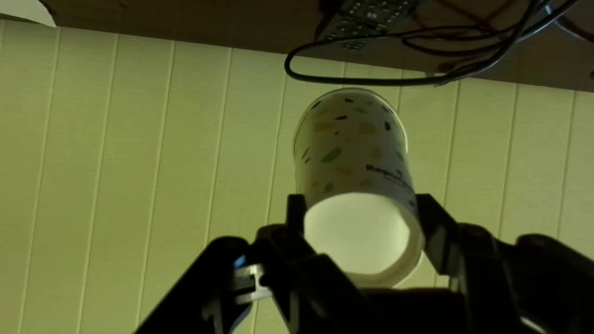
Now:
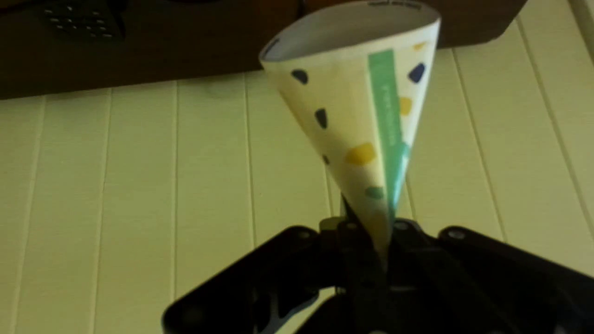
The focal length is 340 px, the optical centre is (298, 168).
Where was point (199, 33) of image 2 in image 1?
[401, 48]
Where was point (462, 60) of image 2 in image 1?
[575, 102]
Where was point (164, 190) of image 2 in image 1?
hidden
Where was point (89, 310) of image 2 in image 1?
[257, 223]
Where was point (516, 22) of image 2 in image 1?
out of view
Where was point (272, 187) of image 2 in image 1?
hidden
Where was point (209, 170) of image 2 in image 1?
hidden
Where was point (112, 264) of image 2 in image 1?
[275, 195]
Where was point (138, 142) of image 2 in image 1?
[304, 106]
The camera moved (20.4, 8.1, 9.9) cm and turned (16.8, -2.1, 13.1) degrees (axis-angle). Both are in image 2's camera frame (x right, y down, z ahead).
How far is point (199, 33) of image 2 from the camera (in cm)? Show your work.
Match in image 1: (401, 48)
Lens distortion: small
Corrected for the turn = (401, 48) rotated by (-16.8, 2.1, -13.1) degrees = (390, 131)
Disparity in x = 390 - 199 = 191 px
Pixels from centre = 390 - 298 = 92 px
Depth = (focal length * move right - pixels from centre * move ahead) / disparity = (340 * 20.4 - 92 * 9.9) / 191 = (6936 - 910.8) / 191 = 6025.2 / 191 = 31.5 cm
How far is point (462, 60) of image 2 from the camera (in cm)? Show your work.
Match in image 1: (575, 102)
Lens distortion: small
Corrected for the turn = (575, 102) rotated by (-16.8, 2.1, -13.1) degrees = (574, 139)
Disparity in x = 574 - 462 = 112 px
Pixels from centre = 574 - 298 = 276 px
Depth = (focal length * move right - pixels from centre * move ahead) / disparity = (340 * 20.4 - 276 * 9.9) / 112 = (6936 - 2732.4) / 112 = 4203.6 / 112 = 37.5 cm
